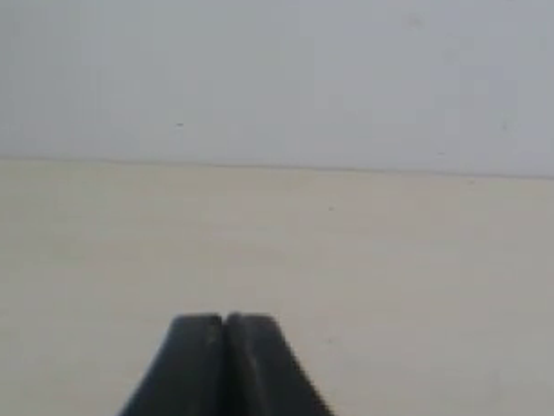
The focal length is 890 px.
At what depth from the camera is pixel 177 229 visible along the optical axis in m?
0.608

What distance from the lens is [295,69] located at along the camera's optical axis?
66.5 cm

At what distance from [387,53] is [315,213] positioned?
13.2 cm

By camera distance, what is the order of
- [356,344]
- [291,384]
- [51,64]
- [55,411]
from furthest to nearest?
[51,64]
[356,344]
[55,411]
[291,384]

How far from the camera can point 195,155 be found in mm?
697

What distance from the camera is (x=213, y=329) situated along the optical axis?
0.366ft

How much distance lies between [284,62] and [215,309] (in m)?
0.220

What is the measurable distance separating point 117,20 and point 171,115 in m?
0.085

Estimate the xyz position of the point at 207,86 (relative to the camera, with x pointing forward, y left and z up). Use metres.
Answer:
(0.668, 0.052, 0.092)

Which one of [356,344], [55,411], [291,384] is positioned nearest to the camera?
[291,384]

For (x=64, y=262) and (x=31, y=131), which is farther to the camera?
(x=31, y=131)

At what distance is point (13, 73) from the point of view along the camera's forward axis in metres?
0.655

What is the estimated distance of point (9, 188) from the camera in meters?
0.647

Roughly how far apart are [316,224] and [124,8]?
0.208 meters

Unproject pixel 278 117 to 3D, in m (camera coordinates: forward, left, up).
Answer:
(0.684, -0.001, 0.070)

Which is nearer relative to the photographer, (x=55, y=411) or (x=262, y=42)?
(x=55, y=411)

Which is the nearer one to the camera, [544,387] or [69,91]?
[544,387]

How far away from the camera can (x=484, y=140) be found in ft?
2.308

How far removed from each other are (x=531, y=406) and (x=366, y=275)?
0.137 m

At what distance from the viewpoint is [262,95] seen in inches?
26.53

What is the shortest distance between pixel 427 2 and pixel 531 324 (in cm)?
24.3

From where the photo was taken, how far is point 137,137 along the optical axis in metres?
0.686

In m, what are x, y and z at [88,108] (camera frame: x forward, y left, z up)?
(0.672, 0.144, 0.076)
